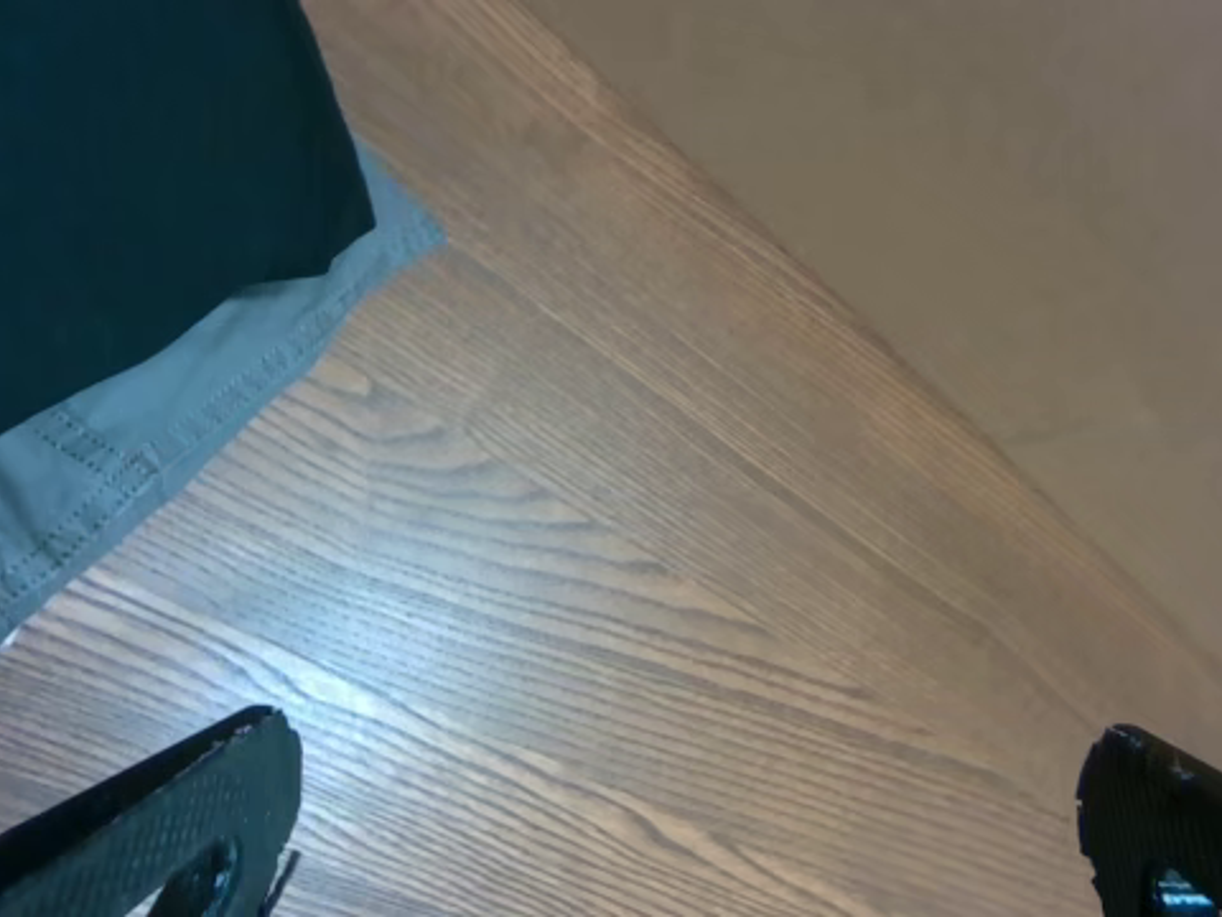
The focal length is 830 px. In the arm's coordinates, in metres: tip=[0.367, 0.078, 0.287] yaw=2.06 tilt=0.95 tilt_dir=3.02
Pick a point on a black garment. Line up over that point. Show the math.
Black garment: at (118, 164)
Where the gripper would land: (208, 704)
Error right in the image ≈ -0.064 m
Error up in the image ≈ 0.137 m
Image right, in the arm's axes = (cos(yaw), sin(yaw)) = (cos(2.06), sin(2.06)) = (-0.470, 0.883)
Image up, in the arm's axes = (-sin(yaw), cos(yaw)) = (-0.883, -0.470)
Move = error right · image right + error up · image up = -0.064 · (-0.470, 0.883) + 0.137 · (-0.883, -0.470) = (-0.091, -0.121) m
New position = tip + move = (0.367, 0.078) + (-0.091, -0.121) = (0.276, -0.043) m
Distance to move = √((-0.091)² + (-0.121)²) = 0.151 m
Lined up before the move (within 0.02 m)? 0.151 ≥ 0.02, so no
